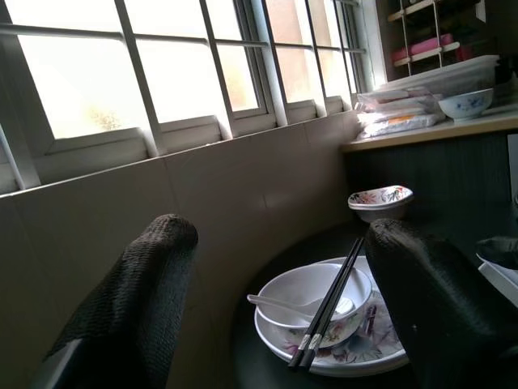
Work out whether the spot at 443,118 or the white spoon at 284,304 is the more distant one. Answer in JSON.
{"answer": "spot at 443,118"}

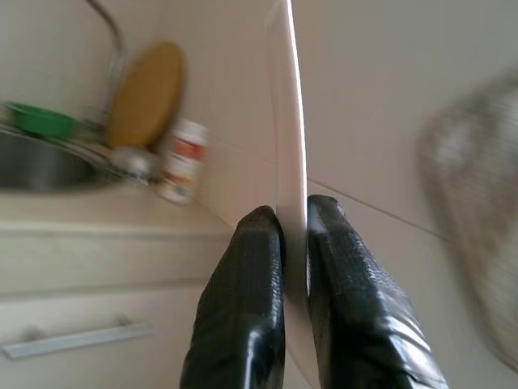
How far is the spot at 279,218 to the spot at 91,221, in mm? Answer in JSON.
{"answer_mm": 327}

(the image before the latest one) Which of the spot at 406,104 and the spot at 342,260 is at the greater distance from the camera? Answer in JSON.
{"answer": "spot at 406,104"}

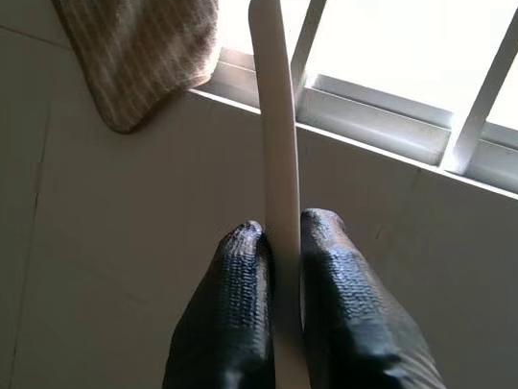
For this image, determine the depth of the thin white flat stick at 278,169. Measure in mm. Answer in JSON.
{"answer_mm": 91}

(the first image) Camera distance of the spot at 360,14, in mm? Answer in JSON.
{"answer_mm": 1092}

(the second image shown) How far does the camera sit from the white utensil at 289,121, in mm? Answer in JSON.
{"answer_mm": 81}

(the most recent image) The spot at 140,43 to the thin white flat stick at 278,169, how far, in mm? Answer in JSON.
{"answer_mm": 330}

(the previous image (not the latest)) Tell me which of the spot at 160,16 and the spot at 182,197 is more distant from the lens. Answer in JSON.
{"answer": "spot at 160,16"}

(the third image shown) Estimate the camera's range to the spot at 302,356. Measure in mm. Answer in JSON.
{"answer_mm": 83}

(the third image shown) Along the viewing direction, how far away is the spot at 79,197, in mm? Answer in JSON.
{"answer_mm": 413}

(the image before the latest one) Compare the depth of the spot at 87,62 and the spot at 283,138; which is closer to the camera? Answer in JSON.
{"answer": "spot at 283,138"}

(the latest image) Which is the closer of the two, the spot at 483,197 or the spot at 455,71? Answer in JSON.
{"answer": "spot at 483,197"}

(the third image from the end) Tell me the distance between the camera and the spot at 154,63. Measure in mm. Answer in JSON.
{"answer_mm": 551}

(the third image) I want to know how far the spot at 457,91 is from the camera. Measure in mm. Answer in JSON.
{"answer_mm": 363}

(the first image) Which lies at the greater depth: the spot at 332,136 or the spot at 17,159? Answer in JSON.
{"answer": "spot at 332,136"}

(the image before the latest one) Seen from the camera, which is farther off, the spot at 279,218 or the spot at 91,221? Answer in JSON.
{"answer": "spot at 91,221"}

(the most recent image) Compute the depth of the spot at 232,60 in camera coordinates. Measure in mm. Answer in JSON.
{"answer_mm": 417}

